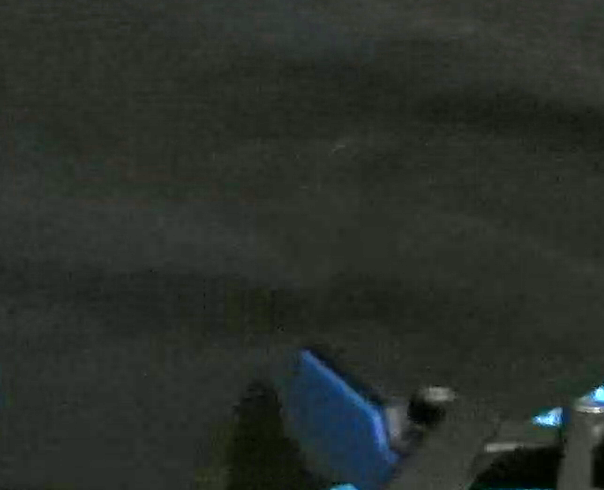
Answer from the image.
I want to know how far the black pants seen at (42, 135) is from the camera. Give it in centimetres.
Roughly 17.3 cm.
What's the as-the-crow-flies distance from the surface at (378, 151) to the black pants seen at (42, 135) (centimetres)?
Roughly 9.6 cm.
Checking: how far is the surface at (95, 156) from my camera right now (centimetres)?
Roughly 17.6 cm.
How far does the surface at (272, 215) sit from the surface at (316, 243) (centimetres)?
Roughly 1.4 cm.
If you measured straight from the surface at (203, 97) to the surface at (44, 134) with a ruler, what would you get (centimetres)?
Roughly 4.6 cm.
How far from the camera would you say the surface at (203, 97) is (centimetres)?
Roughly 19.2 cm.
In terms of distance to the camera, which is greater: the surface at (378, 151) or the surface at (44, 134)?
The surface at (378, 151).
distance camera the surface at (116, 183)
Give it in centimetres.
Roughly 17.5 cm.
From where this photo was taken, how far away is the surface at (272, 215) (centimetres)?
Roughly 18.7 cm.
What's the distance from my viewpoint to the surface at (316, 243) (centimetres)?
Roughly 18.8 cm.
